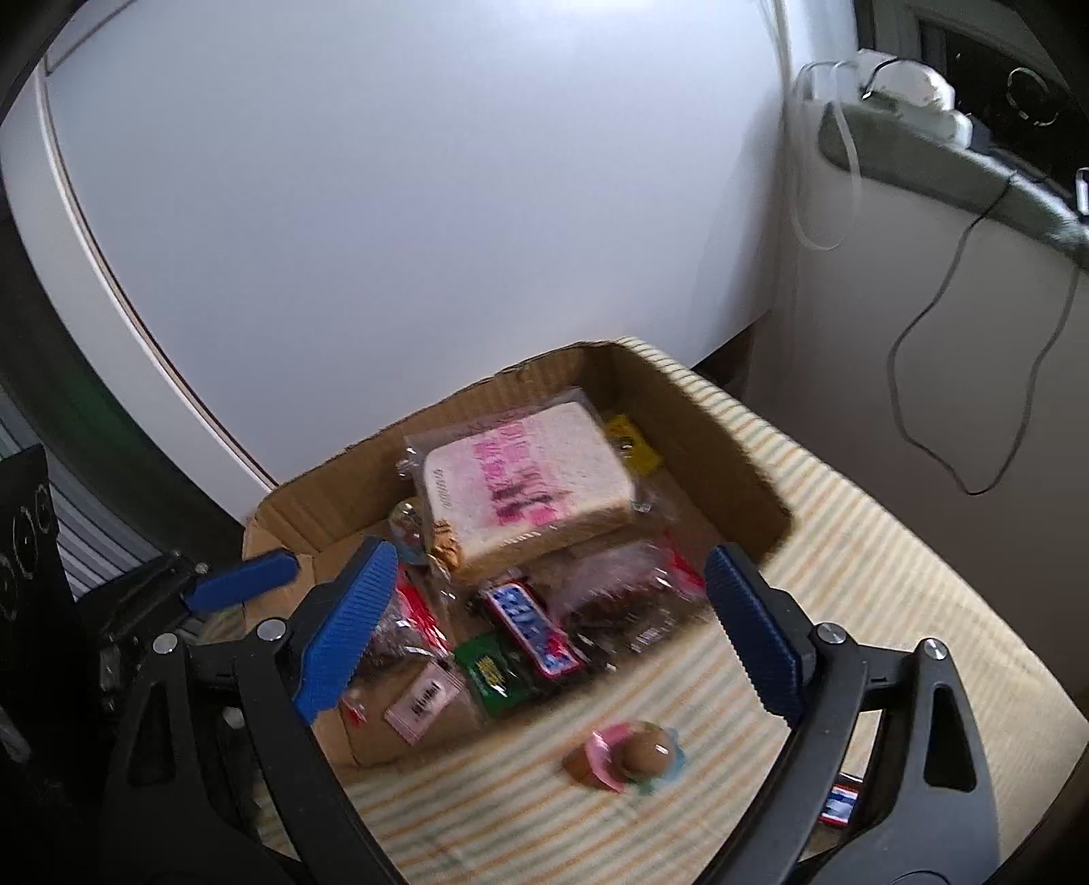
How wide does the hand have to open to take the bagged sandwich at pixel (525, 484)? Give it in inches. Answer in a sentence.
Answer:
A gripper closing on the bagged sandwich at pixel (525, 484) needs an opening of about 4.0 inches.
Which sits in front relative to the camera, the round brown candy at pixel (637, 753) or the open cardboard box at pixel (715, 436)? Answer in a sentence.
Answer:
Of the round brown candy at pixel (637, 753) and the open cardboard box at pixel (715, 436), nearest the camera position is the round brown candy.
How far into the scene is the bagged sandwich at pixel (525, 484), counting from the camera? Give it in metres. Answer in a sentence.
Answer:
The camera is separated from the bagged sandwich at pixel (525, 484) by 0.212 metres.
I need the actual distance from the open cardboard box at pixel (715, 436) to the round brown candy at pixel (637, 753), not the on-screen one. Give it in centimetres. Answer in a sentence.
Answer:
The open cardboard box at pixel (715, 436) and the round brown candy at pixel (637, 753) are 15.5 centimetres apart.
